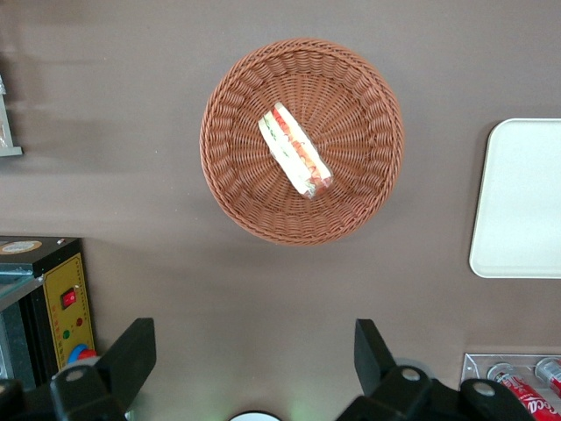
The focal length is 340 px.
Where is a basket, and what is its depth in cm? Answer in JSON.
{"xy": [237, 175], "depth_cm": 54.7}
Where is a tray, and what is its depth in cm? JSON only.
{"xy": [521, 197], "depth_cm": 55.9}
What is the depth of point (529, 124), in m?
0.529
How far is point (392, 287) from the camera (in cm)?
60.7
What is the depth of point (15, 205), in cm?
58.1
